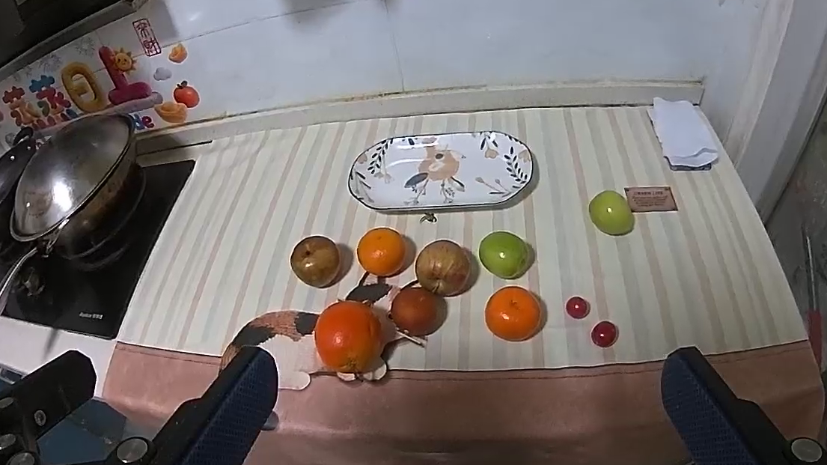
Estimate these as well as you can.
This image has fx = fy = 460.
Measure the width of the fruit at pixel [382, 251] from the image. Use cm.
6.5 cm.
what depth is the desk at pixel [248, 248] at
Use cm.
64.4 cm.
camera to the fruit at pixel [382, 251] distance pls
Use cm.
57.0 cm.
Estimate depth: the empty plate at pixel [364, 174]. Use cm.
69.9 cm.
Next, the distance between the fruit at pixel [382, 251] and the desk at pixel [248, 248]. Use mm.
239 mm.
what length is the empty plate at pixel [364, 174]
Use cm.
28.2 cm.
